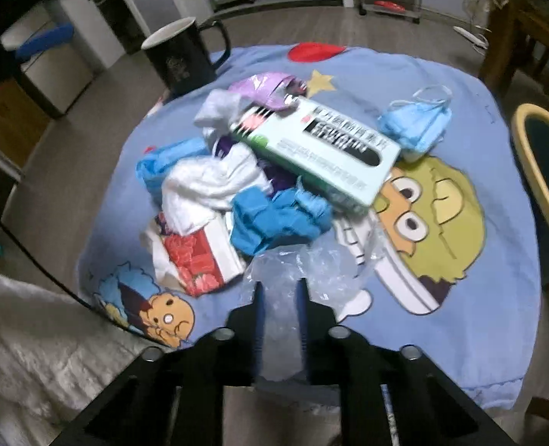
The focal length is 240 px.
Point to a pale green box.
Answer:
(316, 149)

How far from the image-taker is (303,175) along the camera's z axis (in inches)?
6.82

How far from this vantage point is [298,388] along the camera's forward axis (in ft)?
0.441

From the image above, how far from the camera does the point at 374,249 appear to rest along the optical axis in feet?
0.545

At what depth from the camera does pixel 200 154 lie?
200mm

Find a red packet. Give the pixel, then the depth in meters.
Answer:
[193,256], 0.174 meters

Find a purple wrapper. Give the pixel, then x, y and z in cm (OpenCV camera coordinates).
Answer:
[266,85], at (-0.8, -11.8, 17.9)

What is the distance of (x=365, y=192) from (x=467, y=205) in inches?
4.22

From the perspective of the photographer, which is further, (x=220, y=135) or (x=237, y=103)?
(x=220, y=135)

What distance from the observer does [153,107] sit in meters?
0.320

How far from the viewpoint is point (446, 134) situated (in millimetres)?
185

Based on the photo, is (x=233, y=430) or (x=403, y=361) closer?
(x=403, y=361)

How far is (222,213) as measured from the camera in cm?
18.8

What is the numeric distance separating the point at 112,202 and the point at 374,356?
0.311 meters

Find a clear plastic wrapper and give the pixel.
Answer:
(313, 265)

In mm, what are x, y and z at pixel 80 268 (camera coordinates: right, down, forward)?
(-242, 54, 217)

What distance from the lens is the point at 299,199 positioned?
0.156 meters

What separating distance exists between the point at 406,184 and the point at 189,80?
303mm

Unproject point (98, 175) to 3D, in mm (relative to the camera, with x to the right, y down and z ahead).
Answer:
(-678, -187, 712)

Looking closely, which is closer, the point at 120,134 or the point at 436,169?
the point at 436,169

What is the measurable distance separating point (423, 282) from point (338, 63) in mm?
293
